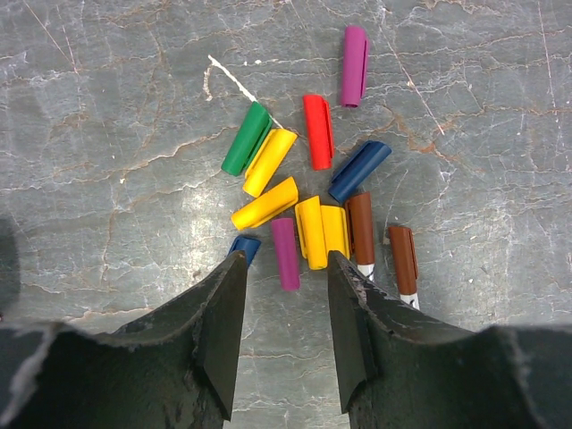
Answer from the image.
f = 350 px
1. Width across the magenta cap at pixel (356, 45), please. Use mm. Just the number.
13
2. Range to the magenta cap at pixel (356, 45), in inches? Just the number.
7.5
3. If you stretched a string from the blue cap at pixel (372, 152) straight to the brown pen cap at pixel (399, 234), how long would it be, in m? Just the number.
0.050
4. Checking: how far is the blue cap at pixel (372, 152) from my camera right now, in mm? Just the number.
196
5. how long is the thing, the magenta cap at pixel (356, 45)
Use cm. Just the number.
4.3
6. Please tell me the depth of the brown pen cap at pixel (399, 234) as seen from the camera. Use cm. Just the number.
20.1
